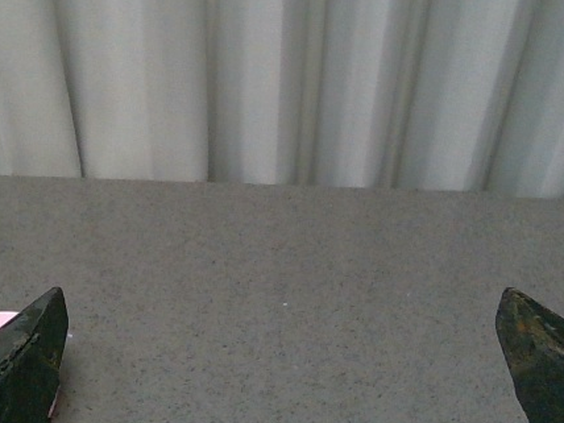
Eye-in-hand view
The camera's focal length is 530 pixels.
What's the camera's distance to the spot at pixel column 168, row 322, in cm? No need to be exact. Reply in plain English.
From the lens, the spot at pixel column 168, row 322 is about 49 cm away.
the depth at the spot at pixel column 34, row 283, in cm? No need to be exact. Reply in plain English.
The depth of the spot at pixel column 34, row 283 is 52 cm.
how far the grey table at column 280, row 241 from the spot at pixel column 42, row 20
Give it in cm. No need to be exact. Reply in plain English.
The real-world distance between the grey table at column 280, row 241 and the spot at pixel column 42, row 20 is approximately 37 cm.
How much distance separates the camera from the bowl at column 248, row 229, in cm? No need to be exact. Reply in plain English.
I can't find the bowl in this picture.
